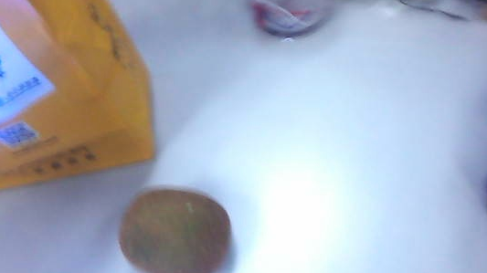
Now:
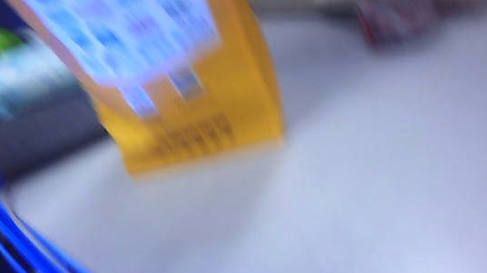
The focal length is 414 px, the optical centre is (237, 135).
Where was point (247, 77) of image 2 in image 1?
[103, 119]
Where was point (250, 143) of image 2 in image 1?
[116, 165]
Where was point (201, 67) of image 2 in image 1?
[38, 120]
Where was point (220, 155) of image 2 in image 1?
[82, 175]
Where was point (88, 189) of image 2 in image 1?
out of view
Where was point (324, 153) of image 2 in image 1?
[196, 189]
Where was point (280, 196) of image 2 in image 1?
hidden
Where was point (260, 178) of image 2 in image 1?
hidden
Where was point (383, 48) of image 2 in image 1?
[272, 33]
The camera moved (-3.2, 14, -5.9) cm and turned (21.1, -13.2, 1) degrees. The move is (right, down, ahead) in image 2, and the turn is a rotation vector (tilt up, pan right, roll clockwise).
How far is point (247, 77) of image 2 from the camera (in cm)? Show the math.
Match in image 1: (103, 119)
Lens distortion: small
With the camera's turn undone = (103, 119) rotated by (-21.1, 13.2, -1) degrees = (200, 276)
Shift in y = 276 - 77 = 199 px
Pixels from centre = 276 - 135 = 141 px
Depth = (focal length * move down - pixels from centre * move ahead) / shift = (414 * 14 - 141 * (-5.9)) / 199 = (5796 - (-831.9)) / 199 = 6627.9 / 199 = 33.3 cm
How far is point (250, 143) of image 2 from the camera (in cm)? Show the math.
Match in image 1: (116, 165)
Lens distortion: small
With the camera's turn undone = (116, 165) rotated by (-21.1, 13.2, -1) degrees = (211, 327)
Shift in y = 327 - 143 = 184 px
Pixels from centre = 327 - 135 = 192 px
Depth = (focal length * move down - pixels from centre * move ahead) / shift = (414 * 14 - 192 * (-5.9)) / 184 = (5796 - (-1132.8)) / 184 = 6928.8 / 184 = 37.7 cm
